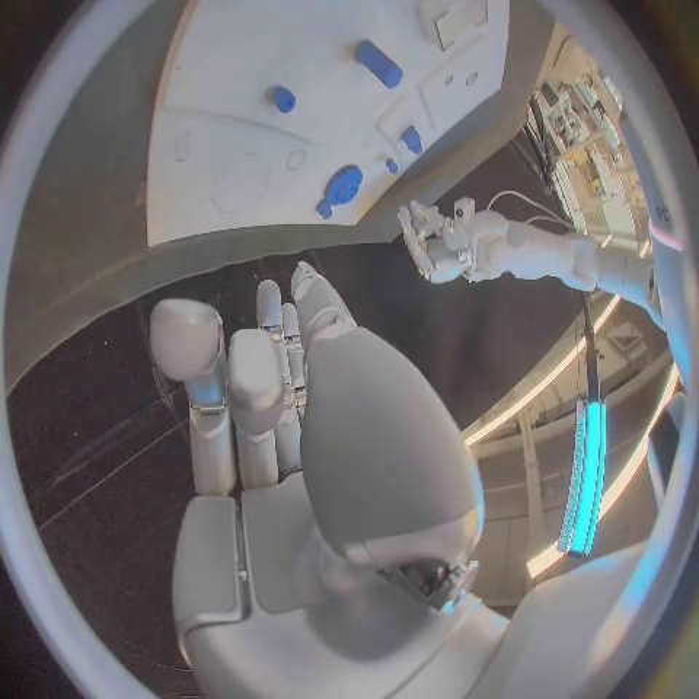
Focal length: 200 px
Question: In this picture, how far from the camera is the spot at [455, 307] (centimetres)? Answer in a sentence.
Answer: The camera is 82.0cm from the spot at [455, 307].

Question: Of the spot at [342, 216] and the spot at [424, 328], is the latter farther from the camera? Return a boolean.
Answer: True

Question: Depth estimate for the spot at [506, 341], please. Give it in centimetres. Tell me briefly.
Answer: Approximately 77.2cm.

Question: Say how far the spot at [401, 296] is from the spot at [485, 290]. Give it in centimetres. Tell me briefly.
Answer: Best guess: 40.6cm.

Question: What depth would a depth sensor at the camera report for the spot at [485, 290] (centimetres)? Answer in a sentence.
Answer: It's roughly 74.4cm from the lens.

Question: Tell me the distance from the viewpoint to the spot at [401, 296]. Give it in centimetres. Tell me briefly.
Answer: Somewhere near 89.4cm.

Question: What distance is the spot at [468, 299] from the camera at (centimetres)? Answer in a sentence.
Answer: Its depth is about 78.5cm.

